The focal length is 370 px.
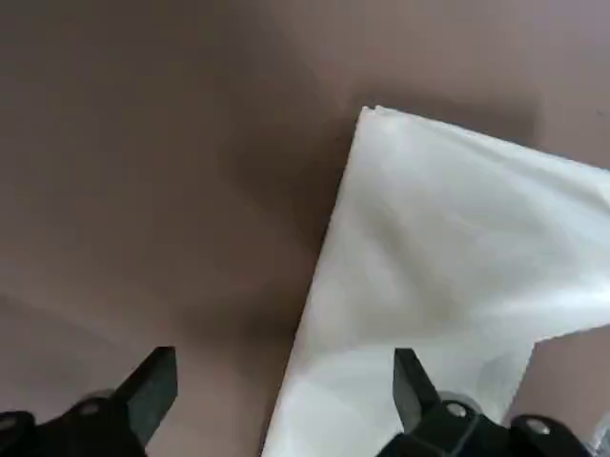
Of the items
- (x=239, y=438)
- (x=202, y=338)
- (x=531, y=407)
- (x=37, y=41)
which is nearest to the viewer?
(x=37, y=41)

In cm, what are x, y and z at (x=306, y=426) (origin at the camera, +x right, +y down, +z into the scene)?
(0.0, 12.0, 22.9)

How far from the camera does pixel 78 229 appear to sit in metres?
0.148

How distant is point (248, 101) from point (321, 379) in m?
0.161

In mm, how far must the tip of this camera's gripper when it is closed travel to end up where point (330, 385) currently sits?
82

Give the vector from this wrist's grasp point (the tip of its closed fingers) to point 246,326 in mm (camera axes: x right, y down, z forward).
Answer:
(-24, -1, 44)

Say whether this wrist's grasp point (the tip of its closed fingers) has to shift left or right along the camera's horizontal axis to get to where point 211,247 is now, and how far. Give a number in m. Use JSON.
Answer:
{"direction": "left", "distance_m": 0.037}

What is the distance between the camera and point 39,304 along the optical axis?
0.150m

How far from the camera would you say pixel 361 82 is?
0.185 metres

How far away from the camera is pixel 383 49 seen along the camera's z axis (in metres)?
0.185

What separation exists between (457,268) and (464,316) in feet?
0.092

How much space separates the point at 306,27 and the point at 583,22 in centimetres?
21.7

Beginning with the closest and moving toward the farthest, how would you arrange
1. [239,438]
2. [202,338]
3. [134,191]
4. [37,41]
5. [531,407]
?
[37,41]
[134,191]
[202,338]
[239,438]
[531,407]

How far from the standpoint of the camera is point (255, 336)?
0.205 metres

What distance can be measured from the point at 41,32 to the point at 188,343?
142 mm

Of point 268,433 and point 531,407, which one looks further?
point 531,407

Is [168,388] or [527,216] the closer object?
[168,388]

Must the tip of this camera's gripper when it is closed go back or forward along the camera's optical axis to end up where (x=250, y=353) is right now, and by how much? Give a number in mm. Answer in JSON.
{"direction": "forward", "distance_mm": 51}

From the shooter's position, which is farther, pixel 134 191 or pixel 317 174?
pixel 317 174

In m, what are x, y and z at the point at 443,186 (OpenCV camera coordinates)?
(0.074, -0.026, 0.200)

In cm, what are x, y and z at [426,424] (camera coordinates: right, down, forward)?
(2.9, 4.7, 9.0)

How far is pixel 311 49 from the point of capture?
0.550 feet

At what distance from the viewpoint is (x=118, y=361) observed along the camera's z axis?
17.4cm

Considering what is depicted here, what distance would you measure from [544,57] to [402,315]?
198 millimetres

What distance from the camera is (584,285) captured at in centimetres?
19.4

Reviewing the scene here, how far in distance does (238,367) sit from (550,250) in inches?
7.12

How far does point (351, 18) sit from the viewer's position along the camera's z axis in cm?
17.2
